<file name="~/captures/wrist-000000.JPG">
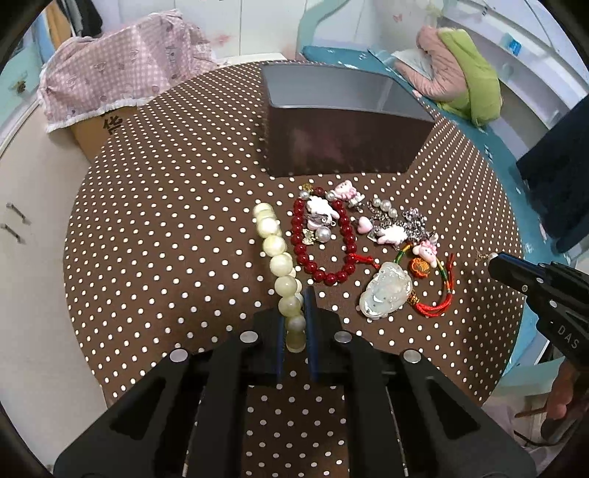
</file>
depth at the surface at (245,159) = 19 centimeters
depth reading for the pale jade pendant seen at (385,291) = 14 centimeters
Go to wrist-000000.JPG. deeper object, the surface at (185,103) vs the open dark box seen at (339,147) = the surface at (185,103)
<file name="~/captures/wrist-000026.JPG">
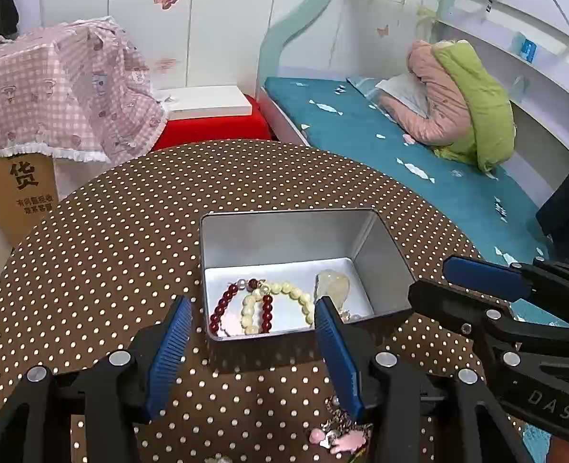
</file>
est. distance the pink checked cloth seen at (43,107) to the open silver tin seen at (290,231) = 77 centimeters
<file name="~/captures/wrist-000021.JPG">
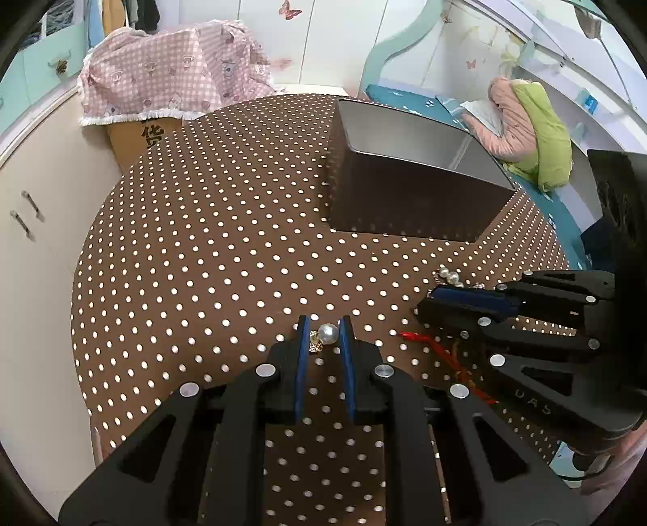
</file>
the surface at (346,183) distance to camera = 15 centimeters
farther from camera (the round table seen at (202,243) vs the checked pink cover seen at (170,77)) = the checked pink cover
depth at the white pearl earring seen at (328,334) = 13 centimeters
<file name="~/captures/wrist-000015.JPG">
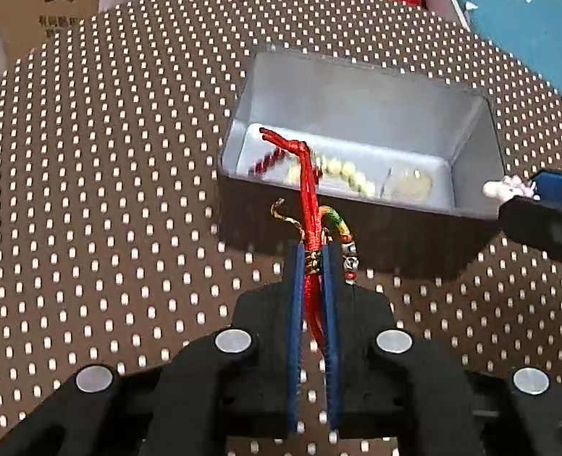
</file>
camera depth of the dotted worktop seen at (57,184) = 26 centimeters
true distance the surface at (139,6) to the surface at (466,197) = 33 centimeters
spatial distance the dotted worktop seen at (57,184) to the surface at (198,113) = 11 centimeters
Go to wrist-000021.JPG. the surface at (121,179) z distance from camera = 19 centimeters
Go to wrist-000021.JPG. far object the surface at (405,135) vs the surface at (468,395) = the surface at (405,135)
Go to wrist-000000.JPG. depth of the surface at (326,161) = 18 centimeters
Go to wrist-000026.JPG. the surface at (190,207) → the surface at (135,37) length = 130 centimeters
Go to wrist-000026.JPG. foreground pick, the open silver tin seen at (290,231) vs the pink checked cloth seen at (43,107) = the open silver tin
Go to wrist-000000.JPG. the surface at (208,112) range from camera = 23 centimeters
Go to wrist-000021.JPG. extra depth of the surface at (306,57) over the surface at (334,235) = 90 centimeters
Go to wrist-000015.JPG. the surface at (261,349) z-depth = 9 centimeters
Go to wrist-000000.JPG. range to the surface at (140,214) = 16 centimeters
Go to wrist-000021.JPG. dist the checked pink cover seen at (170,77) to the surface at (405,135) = 81 centimeters
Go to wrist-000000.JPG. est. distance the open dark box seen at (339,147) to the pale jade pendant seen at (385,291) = 11 centimeters
